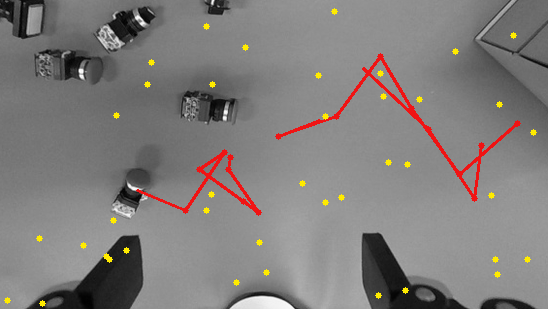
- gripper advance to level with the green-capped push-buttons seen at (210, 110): 37.4 cm
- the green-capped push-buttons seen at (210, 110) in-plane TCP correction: 7.9 cm left and 0.7 cm up
